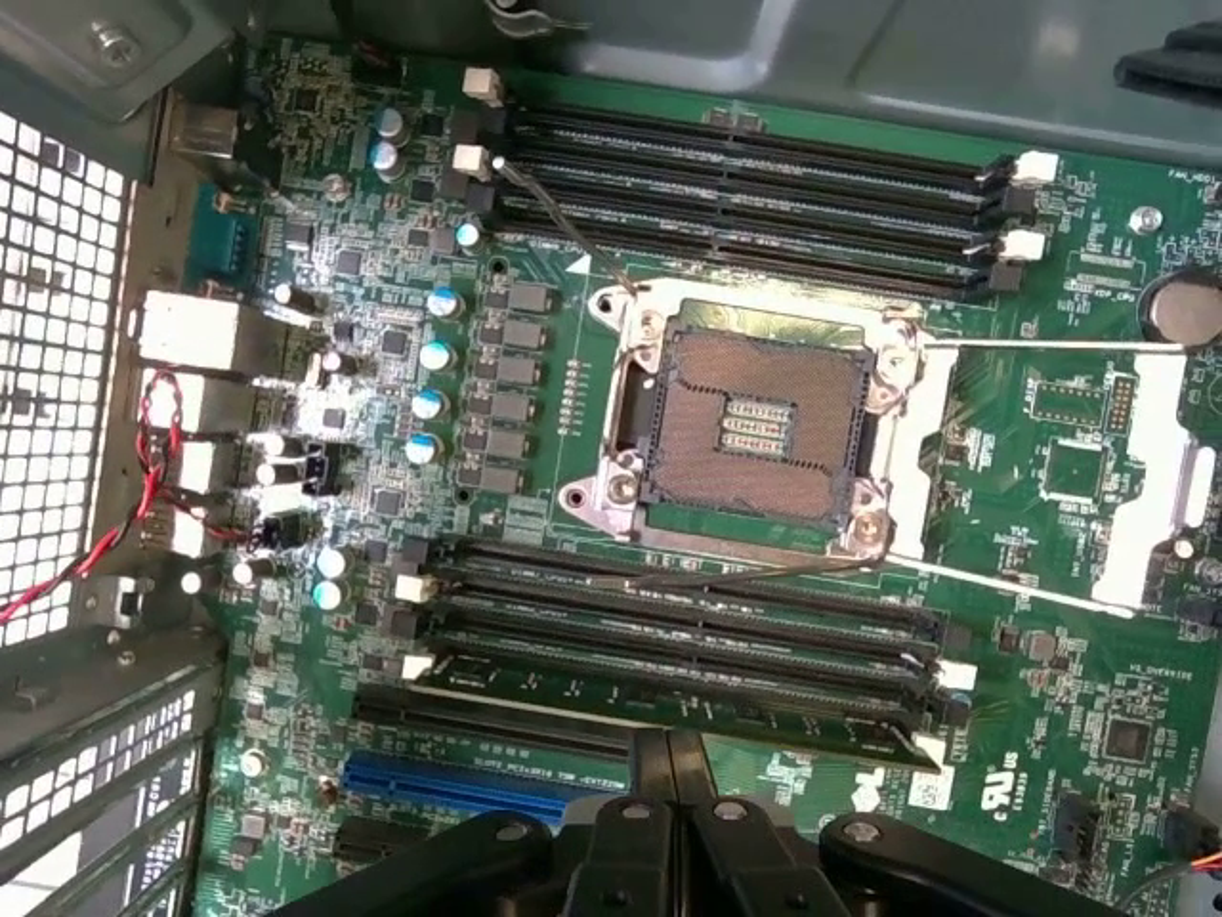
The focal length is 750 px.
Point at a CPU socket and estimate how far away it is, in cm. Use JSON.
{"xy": [760, 405], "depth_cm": 21.6}
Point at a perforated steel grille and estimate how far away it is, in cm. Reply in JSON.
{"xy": [62, 201], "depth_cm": 16.3}
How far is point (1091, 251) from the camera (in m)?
0.212
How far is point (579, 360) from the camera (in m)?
0.218
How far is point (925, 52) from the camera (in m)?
0.181
